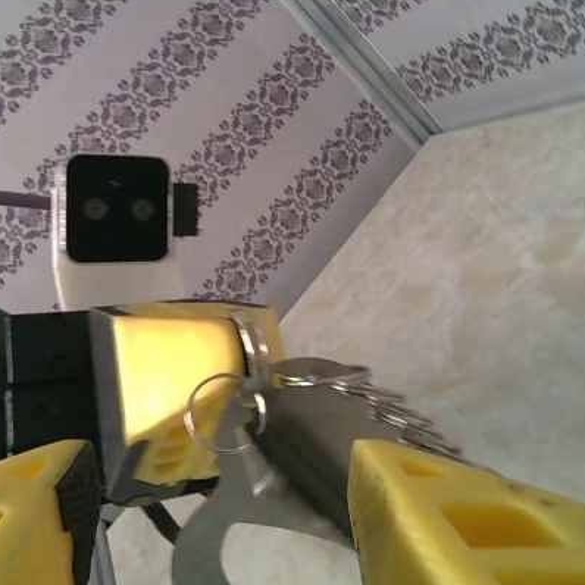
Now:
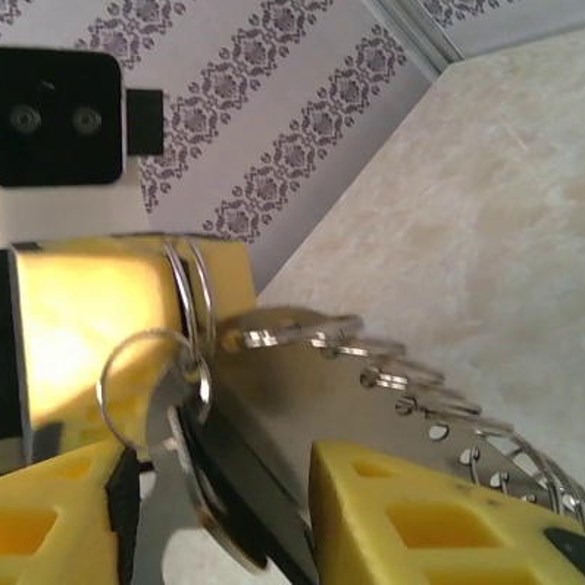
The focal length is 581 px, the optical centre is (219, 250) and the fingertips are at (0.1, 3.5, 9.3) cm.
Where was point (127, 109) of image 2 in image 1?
[173, 201]
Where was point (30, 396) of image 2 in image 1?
[126, 421]
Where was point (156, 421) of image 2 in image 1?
[224, 436]
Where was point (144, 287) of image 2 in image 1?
[215, 342]
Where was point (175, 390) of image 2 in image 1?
[239, 414]
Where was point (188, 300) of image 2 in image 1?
[251, 352]
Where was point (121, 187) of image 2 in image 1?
[164, 262]
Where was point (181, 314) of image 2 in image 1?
[244, 361]
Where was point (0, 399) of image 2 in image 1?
[75, 431]
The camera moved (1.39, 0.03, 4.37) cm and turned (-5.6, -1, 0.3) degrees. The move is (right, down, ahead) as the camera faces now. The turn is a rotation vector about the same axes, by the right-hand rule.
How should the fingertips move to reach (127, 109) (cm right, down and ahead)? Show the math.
Same point in image 1: (173, 201)
Lens distortion: small
Corrected for the turn = (173, 201) rotated by (5.6, 1, -0.3) degrees = (182, 143)
Parallax in x = 182 − 127 = 55 px
Pixels from centre = 182 − 219 = -37 px
Depth = (focal length × move right − pixels from centre × move ahead) ÷ parallax = (581 × 1.39 − (-37) × 4.37) ÷ 55 = (807.59 − (-161.69)) ÷ 55 = 969.28 ÷ 55 = 17.6 cm
Right of the camera = (x − centre x) × depth ÷ focal length = (127 − 219) × 17.6 ÷ 581 = -2.8 cm
Down from the camera = (y − centre y) × depth ÷ focal length = (109 − 250) × 17.6 ÷ 581 = -4.3 cm
From the fingertips = (right, down, depth) − fingertips = (-2.8, -4.3, 17.6) − (0.1, 3.5, 9.3) = (-2.9, -7.8, 8.3) cm
Between the fingers? no
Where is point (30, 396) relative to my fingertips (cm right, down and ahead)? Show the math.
Same point in image 1: (126, 421)
Lens distortion: small
Corrected for the turn = (126, 421) rotated by (5.6, 1, -0.3) degrees = (139, 361)
Parallax in x = 139 − 30 = 109 px
Pixels from centre = 139 − 219 = -80 px
Depth = (focal length × move right − pixels from centre × move ahead) ÷ parallax = (581 × 1.39 − (-80) × 4.37) ÷ 109 = (807.59 − (-349.6)) ÷ 109 = 1157.19 ÷ 109 = 10.6 cm
Right of the camera = (x − centre x) × depth ÷ focal length = (30 − 219) × 10.6 ÷ 581 = -3.4 cm
Down from the camera = (y − centre y) × depth ÷ focal length = (396 − 250) × 10.6 ÷ 581 = 2.7 cm
From the fingertips = (right, down, depth) − fingertips = (-3.4, 2.7, 10.6) − (0.1, 3.5, 9.3) = (-3.5, -0.8, 1.3) cm
Between the fingers? no
